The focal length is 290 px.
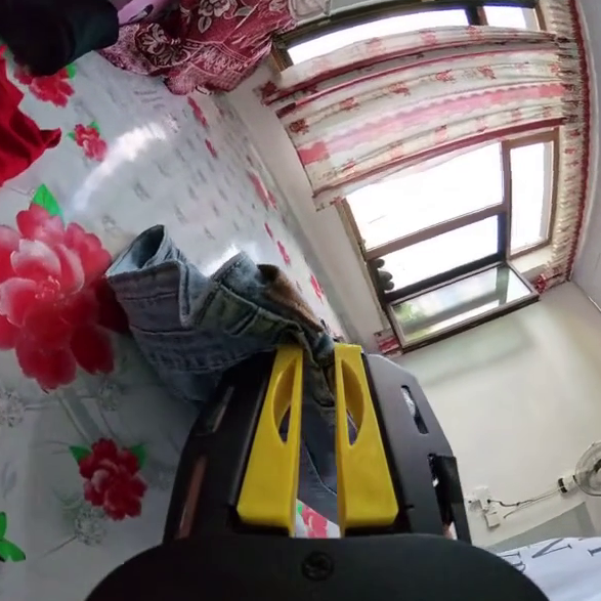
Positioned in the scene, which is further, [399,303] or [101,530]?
[399,303]

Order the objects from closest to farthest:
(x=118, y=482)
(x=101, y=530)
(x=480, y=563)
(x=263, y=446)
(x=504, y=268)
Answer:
(x=480, y=563), (x=263, y=446), (x=101, y=530), (x=118, y=482), (x=504, y=268)

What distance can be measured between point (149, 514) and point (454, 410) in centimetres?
235.0

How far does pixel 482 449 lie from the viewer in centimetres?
169.6

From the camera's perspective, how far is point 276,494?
0.195ft

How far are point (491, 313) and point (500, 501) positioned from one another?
150.7 cm

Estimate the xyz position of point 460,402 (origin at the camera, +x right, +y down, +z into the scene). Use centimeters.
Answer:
(129.6, 80.1, 200.1)

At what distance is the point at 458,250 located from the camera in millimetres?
2348

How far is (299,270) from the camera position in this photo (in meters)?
1.480

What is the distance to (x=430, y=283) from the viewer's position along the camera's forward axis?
98.99 inches

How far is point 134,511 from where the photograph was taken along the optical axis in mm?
189

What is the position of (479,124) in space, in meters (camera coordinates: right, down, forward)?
(1.080, -1.151, 1.423)

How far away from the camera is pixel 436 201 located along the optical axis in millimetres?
2052

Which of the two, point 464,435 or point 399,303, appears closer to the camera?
point 464,435

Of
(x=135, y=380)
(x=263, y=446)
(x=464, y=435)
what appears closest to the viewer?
(x=263, y=446)

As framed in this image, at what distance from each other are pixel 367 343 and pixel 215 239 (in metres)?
2.175

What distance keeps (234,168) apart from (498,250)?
2473mm

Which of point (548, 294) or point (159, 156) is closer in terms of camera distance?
point (159, 156)

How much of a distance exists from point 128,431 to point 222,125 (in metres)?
1.261

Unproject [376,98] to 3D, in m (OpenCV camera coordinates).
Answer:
(0.386, -1.119, 1.351)

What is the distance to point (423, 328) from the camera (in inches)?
100.22

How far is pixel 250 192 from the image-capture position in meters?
1.137

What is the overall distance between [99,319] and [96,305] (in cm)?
1.7
